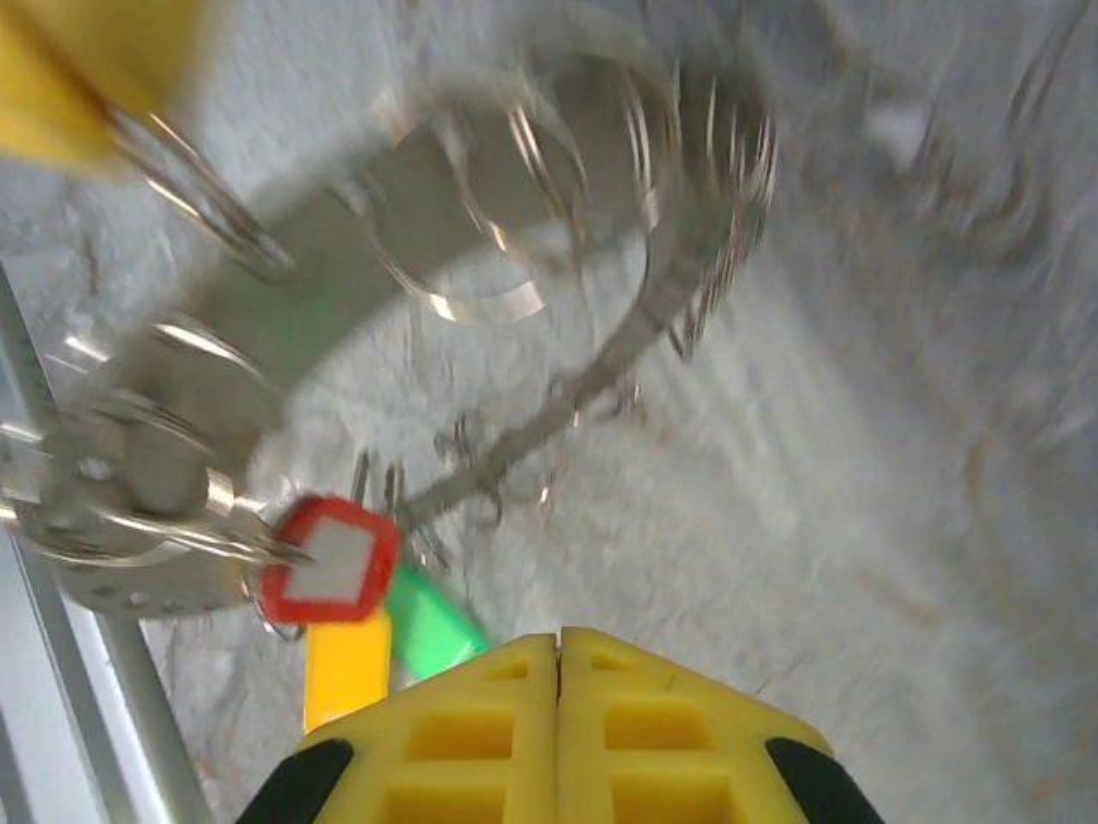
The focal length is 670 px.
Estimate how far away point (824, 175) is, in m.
0.216
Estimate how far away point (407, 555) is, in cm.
20.2
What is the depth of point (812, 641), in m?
0.181
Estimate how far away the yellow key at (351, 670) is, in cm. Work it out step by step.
Real size ~ 2.1 cm
Edge pixels: (306, 669), (389, 672)
Size in the image = sqrt((389 - 306)**2 + (672 - 669)**2) = 83 px
Depth = focal length * real size / size in the image = 670 * 2.1 / 83 = 17.0 cm
